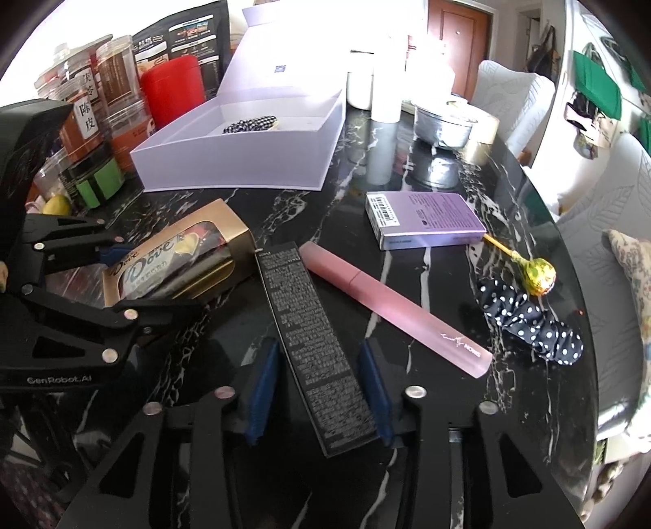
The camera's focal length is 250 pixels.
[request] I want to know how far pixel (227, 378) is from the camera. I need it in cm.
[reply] approx. 11.9 cm
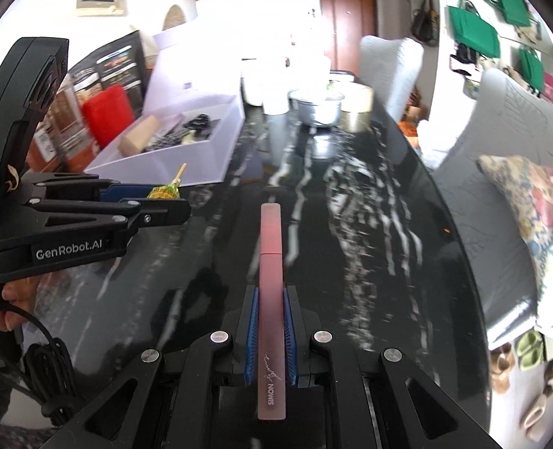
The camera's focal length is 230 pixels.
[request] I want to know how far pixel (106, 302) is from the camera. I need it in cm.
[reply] approx. 16.7 cm
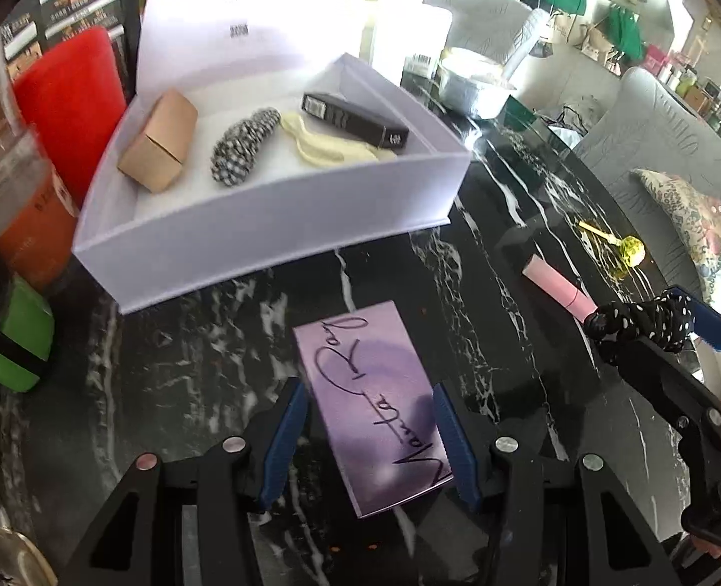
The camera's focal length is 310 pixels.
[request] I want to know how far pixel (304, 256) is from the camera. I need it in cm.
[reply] approx. 17.7 cm
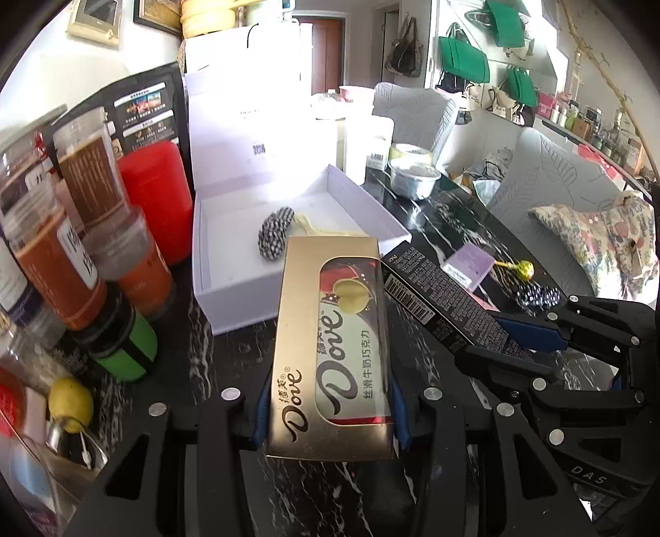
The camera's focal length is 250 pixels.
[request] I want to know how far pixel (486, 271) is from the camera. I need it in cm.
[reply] approx. 28.1 cm
